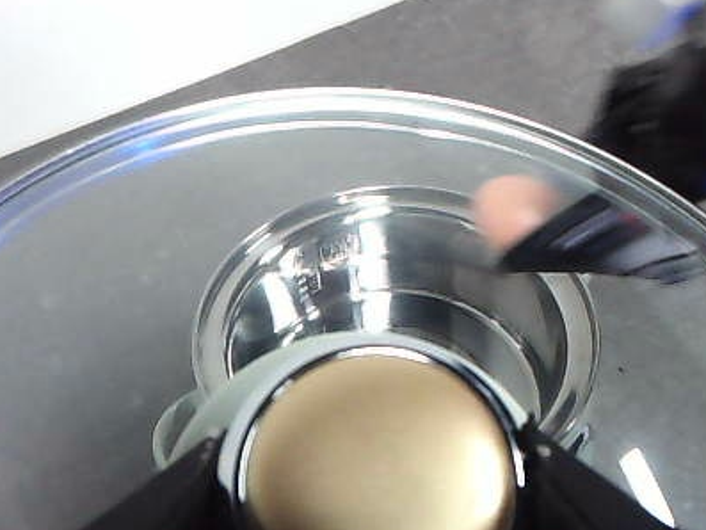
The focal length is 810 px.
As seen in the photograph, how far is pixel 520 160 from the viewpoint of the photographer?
225mm

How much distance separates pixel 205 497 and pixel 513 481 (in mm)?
42

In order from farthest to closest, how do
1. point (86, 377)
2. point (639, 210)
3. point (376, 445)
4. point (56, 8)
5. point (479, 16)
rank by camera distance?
point (479, 16)
point (56, 8)
point (86, 377)
point (639, 210)
point (376, 445)

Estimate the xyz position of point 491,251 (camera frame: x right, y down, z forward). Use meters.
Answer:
(0.044, -0.004, 0.255)

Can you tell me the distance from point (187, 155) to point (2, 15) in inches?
23.74

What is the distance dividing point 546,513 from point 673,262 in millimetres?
136

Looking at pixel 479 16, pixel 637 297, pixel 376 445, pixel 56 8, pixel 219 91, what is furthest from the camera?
pixel 479 16

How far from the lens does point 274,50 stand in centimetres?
91.9

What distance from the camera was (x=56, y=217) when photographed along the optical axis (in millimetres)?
210

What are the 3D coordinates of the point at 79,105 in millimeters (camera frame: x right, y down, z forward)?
(-271, -157, 816)

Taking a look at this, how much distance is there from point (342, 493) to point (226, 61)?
83.2 cm

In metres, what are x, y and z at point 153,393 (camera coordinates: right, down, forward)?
(-0.129, 0.084, 0.527)

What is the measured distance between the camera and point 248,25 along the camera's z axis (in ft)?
2.88

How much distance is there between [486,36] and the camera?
916 millimetres

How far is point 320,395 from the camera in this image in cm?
11.2

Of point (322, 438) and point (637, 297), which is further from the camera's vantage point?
point (637, 297)

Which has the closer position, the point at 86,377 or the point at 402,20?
the point at 86,377

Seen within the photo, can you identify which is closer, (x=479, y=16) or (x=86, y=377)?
(x=86, y=377)

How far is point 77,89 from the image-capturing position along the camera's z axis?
31.69 inches

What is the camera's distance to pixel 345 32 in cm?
93.9

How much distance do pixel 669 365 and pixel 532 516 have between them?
1.749 ft

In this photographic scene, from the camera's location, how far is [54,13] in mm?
748

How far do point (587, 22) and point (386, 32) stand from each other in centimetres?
22.8
